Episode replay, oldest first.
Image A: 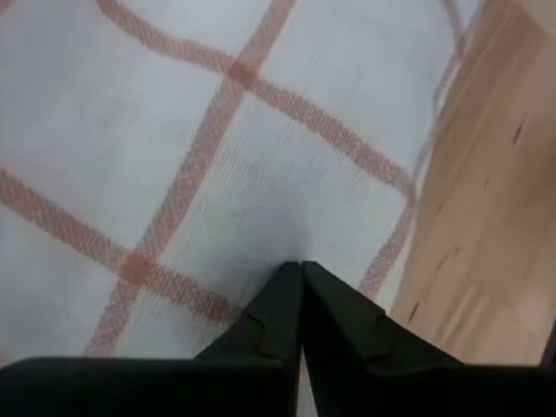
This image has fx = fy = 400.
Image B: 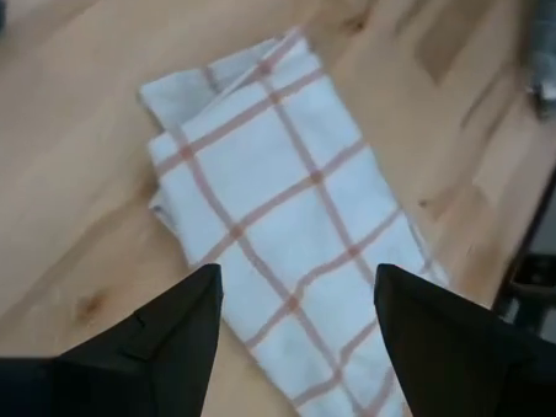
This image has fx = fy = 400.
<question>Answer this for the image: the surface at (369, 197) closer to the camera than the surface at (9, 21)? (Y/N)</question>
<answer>N.</answer>
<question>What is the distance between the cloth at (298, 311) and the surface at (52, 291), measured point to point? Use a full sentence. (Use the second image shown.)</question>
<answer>Between the cloth at (298, 311) and the surface at (52, 291), the distance is 14.8 centimetres.</answer>
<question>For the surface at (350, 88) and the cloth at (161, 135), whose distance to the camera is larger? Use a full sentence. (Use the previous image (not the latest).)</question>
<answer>Of the surface at (350, 88) and the cloth at (161, 135), the more distant from the viewpoint is the surface at (350, 88).</answer>
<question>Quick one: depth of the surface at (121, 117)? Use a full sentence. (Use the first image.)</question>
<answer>In camera coordinates, the surface at (121, 117) has a depth of 9.8 centimetres.</answer>
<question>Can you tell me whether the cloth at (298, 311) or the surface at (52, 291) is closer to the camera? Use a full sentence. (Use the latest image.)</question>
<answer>Of the cloth at (298, 311) and the surface at (52, 291), the camera is closer to the surface at (52, 291).</answer>
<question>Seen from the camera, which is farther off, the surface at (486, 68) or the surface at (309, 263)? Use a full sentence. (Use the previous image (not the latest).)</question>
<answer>From the camera's viewpoint, the farther of the surface at (486, 68) and the surface at (309, 263) is the surface at (486, 68).</answer>
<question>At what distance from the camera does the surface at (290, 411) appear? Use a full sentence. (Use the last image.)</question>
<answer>The distance between the lens and the surface at (290, 411) is 27.7 centimetres.</answer>
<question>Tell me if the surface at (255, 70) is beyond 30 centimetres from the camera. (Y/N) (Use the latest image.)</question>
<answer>N.</answer>
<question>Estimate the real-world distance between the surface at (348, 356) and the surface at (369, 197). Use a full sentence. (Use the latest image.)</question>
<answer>In the real scene, the surface at (348, 356) and the surface at (369, 197) are separated by 11.2 centimetres, point to point.</answer>
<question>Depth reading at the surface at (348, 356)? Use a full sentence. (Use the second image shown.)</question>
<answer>The surface at (348, 356) appears at a camera distance of 27.4 centimetres.</answer>
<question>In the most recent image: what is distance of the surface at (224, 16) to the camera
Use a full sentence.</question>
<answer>Seen from the camera, the surface at (224, 16) lies at a depth of 28.1 centimetres.</answer>
